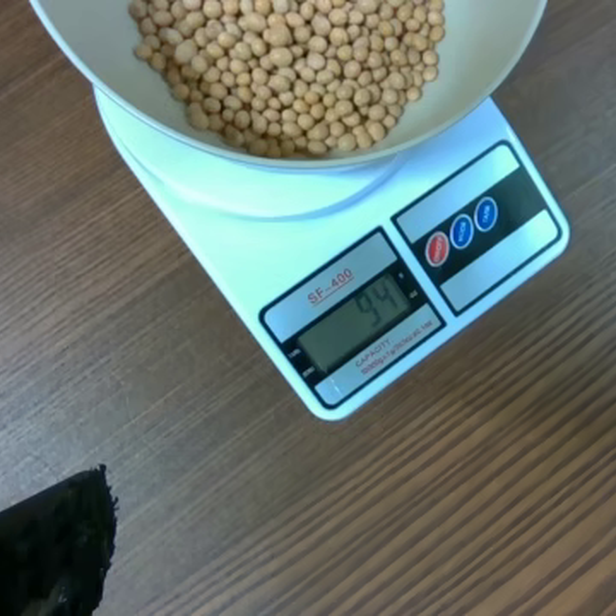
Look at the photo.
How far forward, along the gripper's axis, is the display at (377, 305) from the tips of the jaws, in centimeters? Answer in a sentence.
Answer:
Looking down the gripper's axis, the fingertips are behind the display at (377, 305) by 15.6 cm.
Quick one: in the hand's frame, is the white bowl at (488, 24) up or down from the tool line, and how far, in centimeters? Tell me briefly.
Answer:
The gripper should go 7.7 cm up.
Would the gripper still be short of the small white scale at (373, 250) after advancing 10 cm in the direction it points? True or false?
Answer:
True
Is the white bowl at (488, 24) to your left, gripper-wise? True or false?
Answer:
False
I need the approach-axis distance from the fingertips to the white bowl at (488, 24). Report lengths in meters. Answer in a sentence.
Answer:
The axial distance from the jaws to the white bowl at (488, 24) is 0.164 m.
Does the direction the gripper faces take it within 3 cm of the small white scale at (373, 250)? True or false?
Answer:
True
